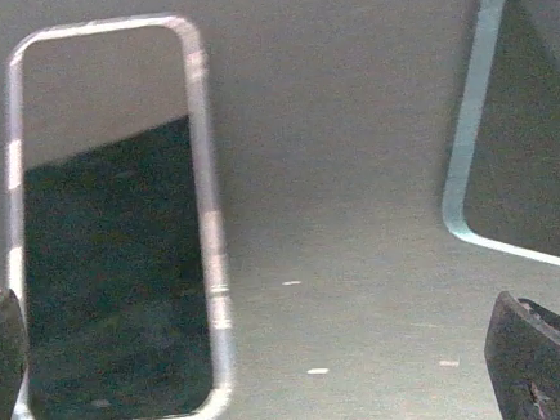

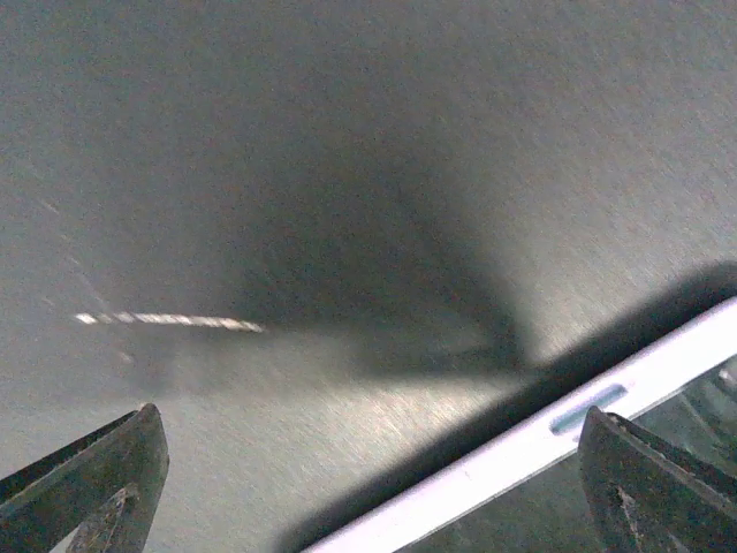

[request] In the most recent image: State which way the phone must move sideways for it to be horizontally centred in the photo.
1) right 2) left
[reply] 2) left
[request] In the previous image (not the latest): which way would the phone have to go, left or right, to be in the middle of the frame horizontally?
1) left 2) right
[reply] 2) right
